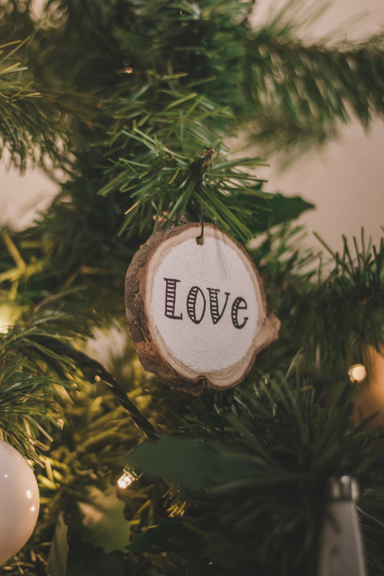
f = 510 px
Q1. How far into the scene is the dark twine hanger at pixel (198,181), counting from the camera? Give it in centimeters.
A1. 22 cm

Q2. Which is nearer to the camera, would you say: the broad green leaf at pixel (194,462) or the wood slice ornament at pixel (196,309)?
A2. The broad green leaf

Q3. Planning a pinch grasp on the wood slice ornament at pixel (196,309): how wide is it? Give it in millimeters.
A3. 60 mm

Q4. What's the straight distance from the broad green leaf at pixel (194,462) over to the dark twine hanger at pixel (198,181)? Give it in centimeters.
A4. 12 cm

